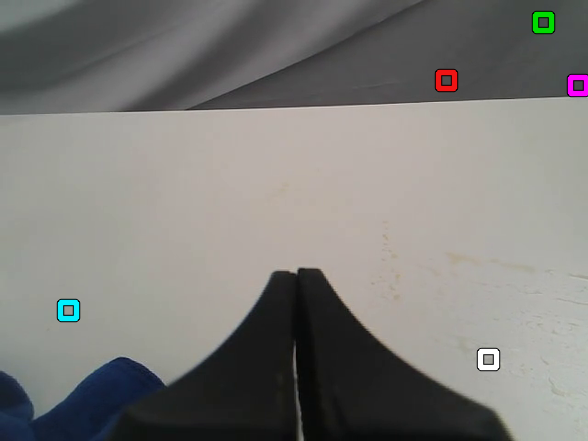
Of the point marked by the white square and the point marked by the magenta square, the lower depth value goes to the point marked by the white square.
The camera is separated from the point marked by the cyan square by 0.365 m.
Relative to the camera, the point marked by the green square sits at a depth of 1.072 m.
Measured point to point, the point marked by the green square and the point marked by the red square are 0.243 m apart.
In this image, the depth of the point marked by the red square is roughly 1.159 m.
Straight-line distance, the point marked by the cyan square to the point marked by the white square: 0.316 m.
